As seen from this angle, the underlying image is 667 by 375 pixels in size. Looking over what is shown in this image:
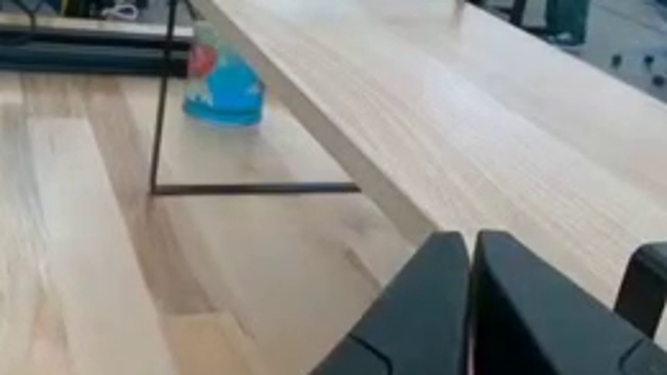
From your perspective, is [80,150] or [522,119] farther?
[80,150]

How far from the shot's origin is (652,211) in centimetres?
27.0

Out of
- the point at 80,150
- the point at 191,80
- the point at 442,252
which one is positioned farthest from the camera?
the point at 191,80

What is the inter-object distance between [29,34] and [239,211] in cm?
34.1

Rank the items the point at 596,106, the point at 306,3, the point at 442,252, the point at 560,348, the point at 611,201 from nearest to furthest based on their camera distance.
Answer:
the point at 560,348, the point at 442,252, the point at 611,201, the point at 596,106, the point at 306,3

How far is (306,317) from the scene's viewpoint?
0.453 metres

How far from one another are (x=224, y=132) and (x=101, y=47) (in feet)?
0.620

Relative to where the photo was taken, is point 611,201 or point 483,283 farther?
point 611,201

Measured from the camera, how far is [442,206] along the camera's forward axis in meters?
0.246

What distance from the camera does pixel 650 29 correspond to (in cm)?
418.5

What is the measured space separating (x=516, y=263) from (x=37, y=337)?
35.3 cm

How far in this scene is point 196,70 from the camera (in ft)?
2.311

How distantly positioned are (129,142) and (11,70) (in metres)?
0.168

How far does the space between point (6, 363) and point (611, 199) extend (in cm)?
27.0

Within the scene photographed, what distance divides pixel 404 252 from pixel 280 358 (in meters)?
0.146

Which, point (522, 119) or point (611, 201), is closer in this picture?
point (611, 201)

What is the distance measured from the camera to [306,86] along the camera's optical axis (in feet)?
1.090

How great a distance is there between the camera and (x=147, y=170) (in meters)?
0.590

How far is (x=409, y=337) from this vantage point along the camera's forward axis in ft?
0.243

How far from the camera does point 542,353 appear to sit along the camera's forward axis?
7.4 centimetres

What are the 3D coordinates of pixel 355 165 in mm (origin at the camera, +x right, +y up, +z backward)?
(8, 8, -284)

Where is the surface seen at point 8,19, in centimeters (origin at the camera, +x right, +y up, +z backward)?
(-30.7, 16.0, -80.2)

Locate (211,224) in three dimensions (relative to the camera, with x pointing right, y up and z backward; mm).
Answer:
(-75, -22, -531)
